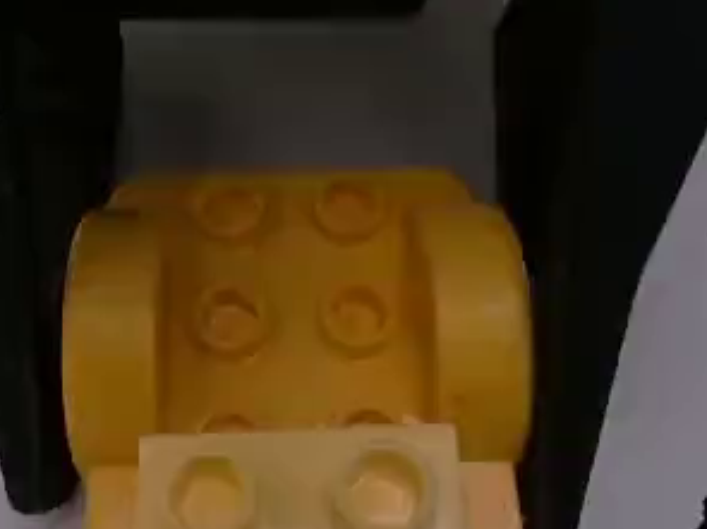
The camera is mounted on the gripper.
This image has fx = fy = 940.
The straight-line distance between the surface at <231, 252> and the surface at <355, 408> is 1 inch.
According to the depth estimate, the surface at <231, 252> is 5 inches from the camera.
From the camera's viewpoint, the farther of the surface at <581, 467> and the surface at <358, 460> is the surface at <581, 467>.
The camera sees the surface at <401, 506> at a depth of 4 inches.
